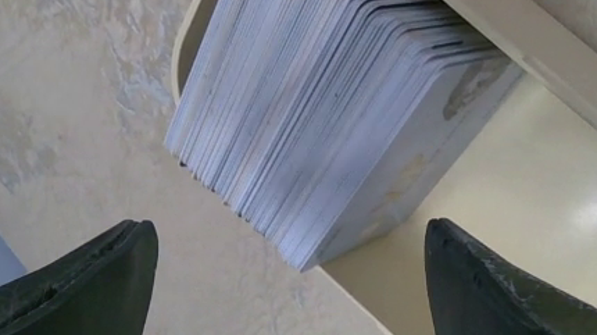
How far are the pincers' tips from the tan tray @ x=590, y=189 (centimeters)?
9.9
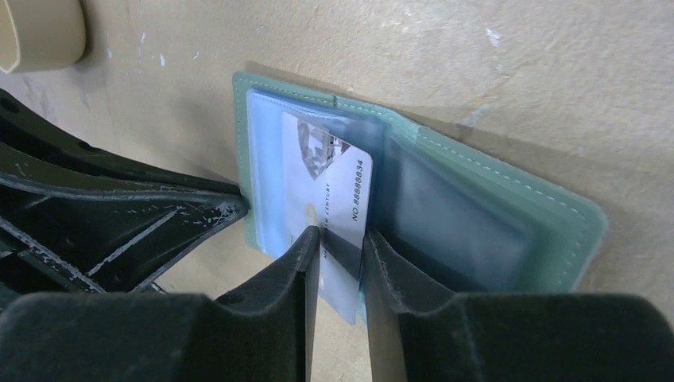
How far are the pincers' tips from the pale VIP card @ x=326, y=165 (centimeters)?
3.1
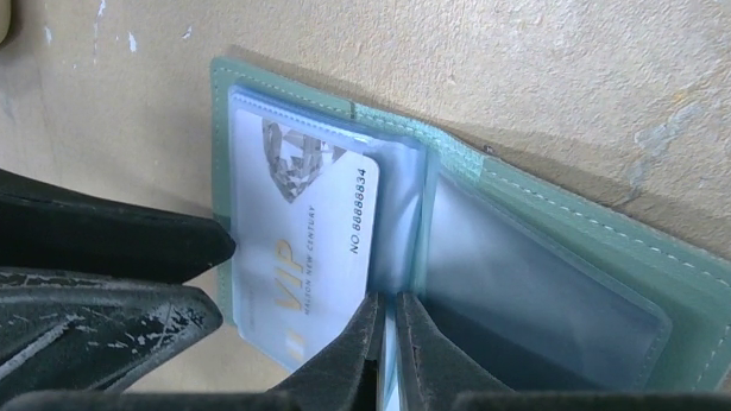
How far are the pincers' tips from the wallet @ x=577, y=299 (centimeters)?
5.4
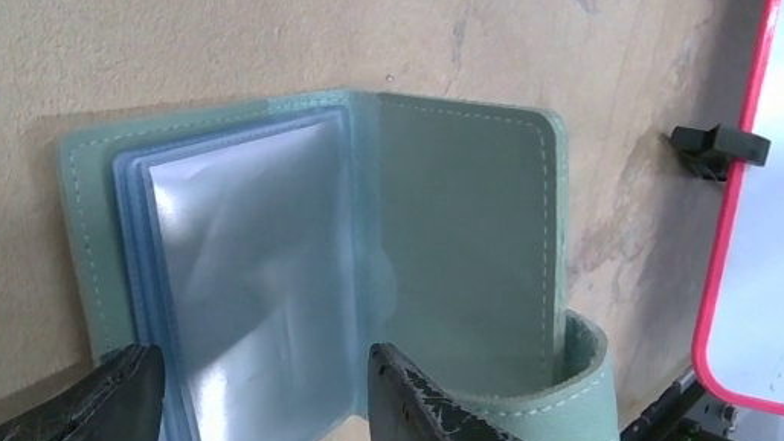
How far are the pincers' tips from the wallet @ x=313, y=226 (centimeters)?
4.8
